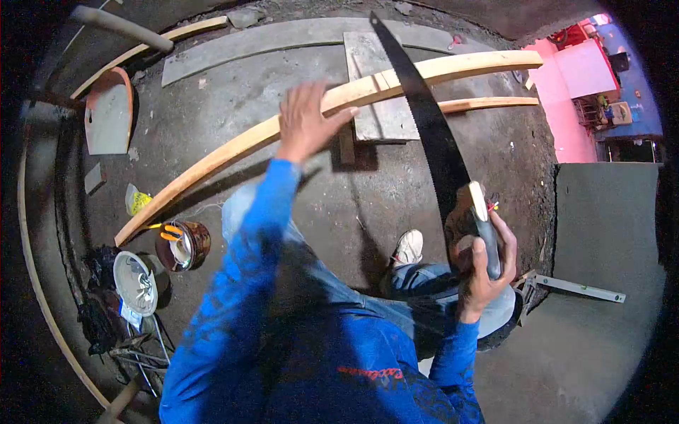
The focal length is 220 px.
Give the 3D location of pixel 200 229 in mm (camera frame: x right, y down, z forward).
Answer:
(-452, 49, 610)

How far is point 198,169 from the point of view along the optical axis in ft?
1.496

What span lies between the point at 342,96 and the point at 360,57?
0.469ft

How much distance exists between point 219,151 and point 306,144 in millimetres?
257

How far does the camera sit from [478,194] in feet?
0.757

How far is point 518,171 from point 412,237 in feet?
2.491

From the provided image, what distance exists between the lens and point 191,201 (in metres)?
0.608

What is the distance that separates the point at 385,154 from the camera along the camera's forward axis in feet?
2.423

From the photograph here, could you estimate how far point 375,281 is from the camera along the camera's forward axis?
76.6 cm

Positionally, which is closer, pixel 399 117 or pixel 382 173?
pixel 399 117

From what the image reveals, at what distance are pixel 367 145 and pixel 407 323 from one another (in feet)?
1.819

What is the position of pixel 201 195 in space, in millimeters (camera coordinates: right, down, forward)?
(-448, -60, 609)

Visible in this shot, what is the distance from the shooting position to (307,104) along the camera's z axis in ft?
1.056

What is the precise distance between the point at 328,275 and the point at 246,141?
35.5 cm

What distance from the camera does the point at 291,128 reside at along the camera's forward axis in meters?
0.333

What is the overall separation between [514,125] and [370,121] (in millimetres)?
1019

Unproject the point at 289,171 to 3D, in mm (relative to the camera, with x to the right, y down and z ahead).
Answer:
(-77, -68, 332)

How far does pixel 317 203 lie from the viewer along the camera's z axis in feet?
2.397

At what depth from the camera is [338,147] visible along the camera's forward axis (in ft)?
2.274
